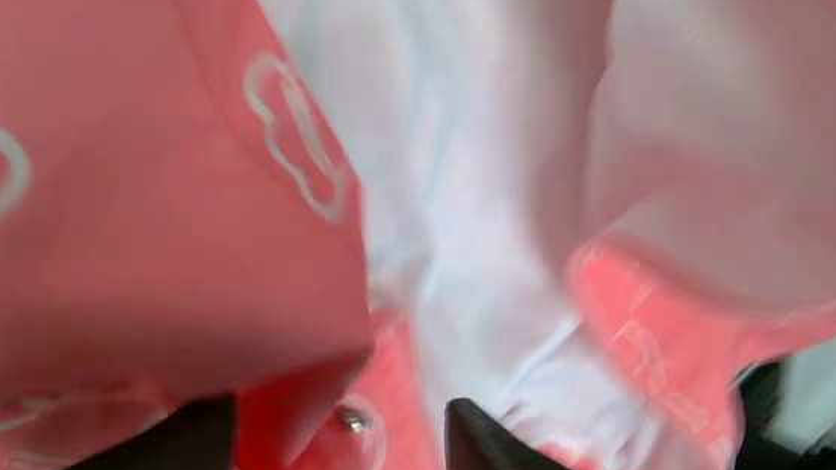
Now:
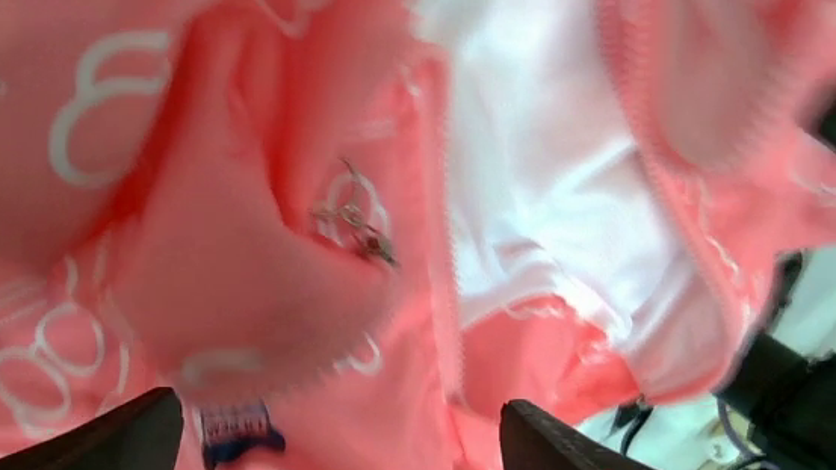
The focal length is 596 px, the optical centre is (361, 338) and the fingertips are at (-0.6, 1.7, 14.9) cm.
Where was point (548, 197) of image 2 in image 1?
[517, 375]
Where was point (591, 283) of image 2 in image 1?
[577, 427]
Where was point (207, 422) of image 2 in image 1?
out of view
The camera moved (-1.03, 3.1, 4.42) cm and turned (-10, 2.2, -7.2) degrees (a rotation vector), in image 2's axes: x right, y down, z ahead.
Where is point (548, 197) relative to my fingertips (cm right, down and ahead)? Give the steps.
In image 1: (517, 375)
Lens distortion: small
With the camera's turn undone = (517, 375) rotated by (10, -2.2, 7.2) degrees = (494, 289)
Parallax in y = 289 - 197 = 92 px
Pixels from centre = 289 - 338 = -49 px
Depth = (focal length × move down - pixels from centre × move ahead) / parallax = (596 × 3.1 - (-49) × 4.42) / 92 = (1847.6 - (-216.58)) / 92 = 2064.18 / 92 = 22.4 cm
Right of the camera = (x - centre x) × depth / focal length = (548 - 361) × 22.4 / 596 = 7.0 cm
Down from the camera = (y - centre y) × depth / focal length = (197 - 338) × 22.4 / 596 = -5.3 cm
From the fingertips = (right, down, depth) - fingertips = (7.0, -5.3, 22.4) - (-0.6, 1.7, 14.9) = (7.6, -7.0, 7.5) cm
Is that point where the fingertips would close? no
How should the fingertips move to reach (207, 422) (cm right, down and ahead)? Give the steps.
In image 1: out of view, so can't triangulate
Estimated depth ≈ 18.8 cm
Right of the camera = (x - centre x) × depth / focal length = (207 - 361) × 18.8 / 596 = -4.9 cm
Down from the camera = (y - centre y) × depth / focal length = (422 - 338) × 18.8 / 596 = 2.6 cm
From the fingertips = (right, down, depth) - fingertips = (-4.9, 2.6, 18.8) - (-0.6, 1.7, 14.9) = (-4.3, 0.9, 3.9) cm
Is that point where the fingertips would close? no
